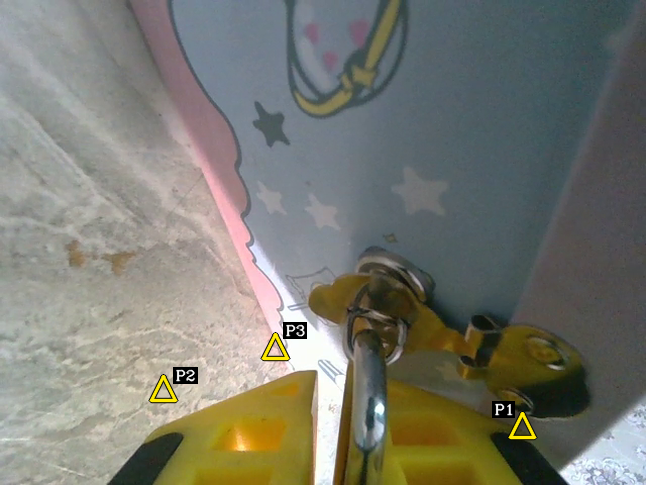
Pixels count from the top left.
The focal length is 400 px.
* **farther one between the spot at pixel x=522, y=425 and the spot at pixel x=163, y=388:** the spot at pixel x=163, y=388
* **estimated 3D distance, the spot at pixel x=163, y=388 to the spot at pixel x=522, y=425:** 7 centimetres
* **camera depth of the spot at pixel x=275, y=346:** 13 centimetres
